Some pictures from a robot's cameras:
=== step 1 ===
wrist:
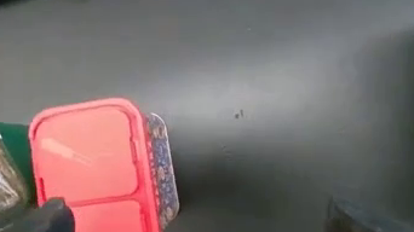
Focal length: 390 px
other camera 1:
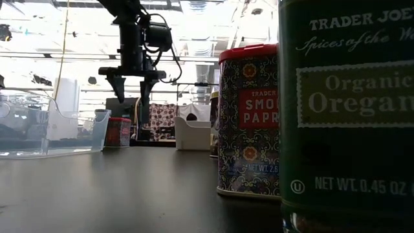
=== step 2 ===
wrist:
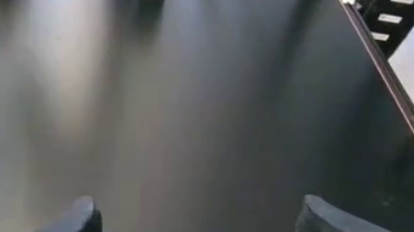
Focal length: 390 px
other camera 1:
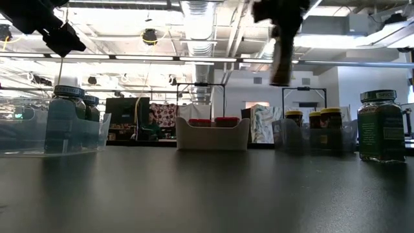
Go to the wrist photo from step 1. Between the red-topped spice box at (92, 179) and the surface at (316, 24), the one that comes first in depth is the red-topped spice box at (92, 179).
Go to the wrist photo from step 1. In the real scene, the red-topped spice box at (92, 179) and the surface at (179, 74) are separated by 10.4 centimetres, point to point.
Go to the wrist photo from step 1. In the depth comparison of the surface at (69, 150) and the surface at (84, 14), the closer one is the surface at (69, 150).
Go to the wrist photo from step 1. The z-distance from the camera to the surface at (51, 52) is 23.2 centimetres.
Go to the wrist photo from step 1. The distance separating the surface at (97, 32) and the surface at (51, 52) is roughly 3.1 centimetres.
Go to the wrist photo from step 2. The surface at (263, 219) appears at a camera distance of 34.6 centimetres.
